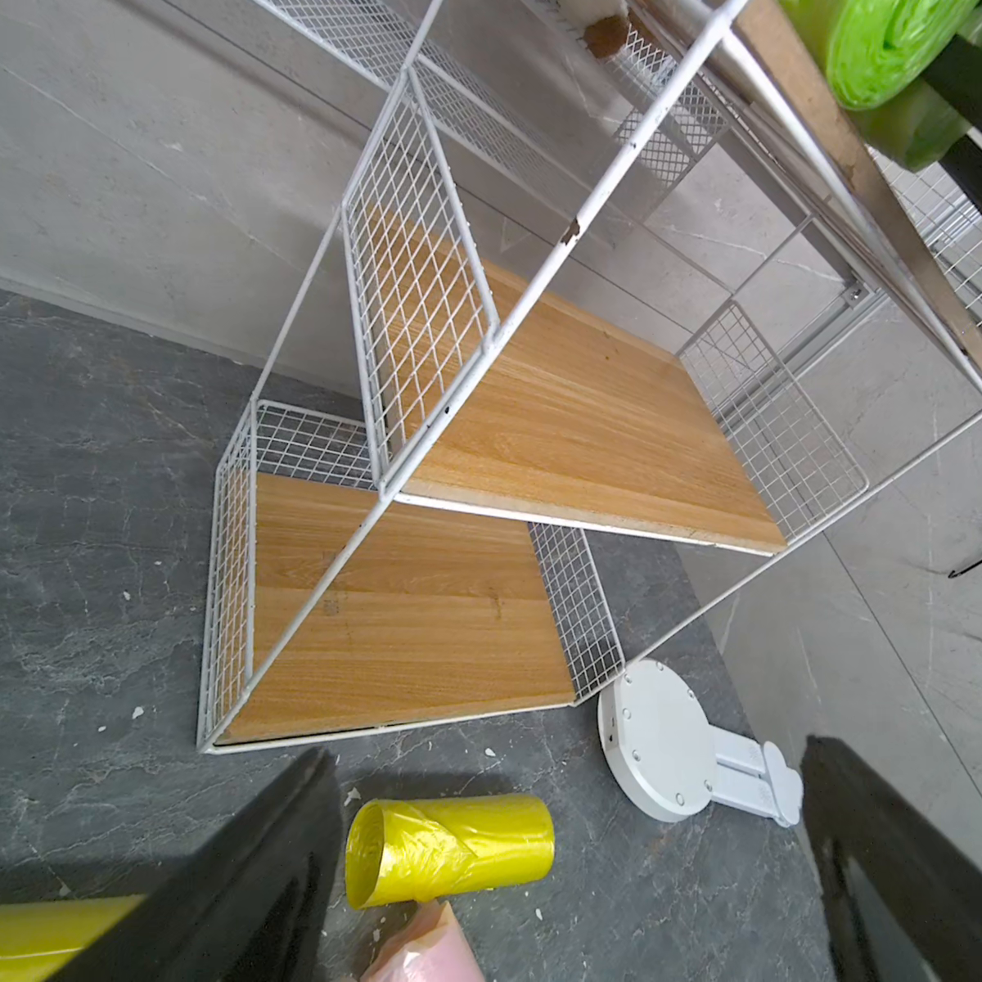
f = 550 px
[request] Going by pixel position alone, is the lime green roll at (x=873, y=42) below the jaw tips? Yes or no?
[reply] No.
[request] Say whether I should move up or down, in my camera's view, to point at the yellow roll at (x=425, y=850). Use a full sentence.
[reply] In the wrist camera frame, the gripper points at the yellow roll at (x=425, y=850) by going down.
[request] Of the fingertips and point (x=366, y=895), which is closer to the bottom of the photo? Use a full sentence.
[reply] Point (x=366, y=895) is closer to the bottom edge than the fingertips.
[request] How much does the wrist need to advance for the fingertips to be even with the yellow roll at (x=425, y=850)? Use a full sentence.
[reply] Projected onto the approach axis, the distance from the fingertips to the yellow roll at (x=425, y=850) comes to 5.1 in.
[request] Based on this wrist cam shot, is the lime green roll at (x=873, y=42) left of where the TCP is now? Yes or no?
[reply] no
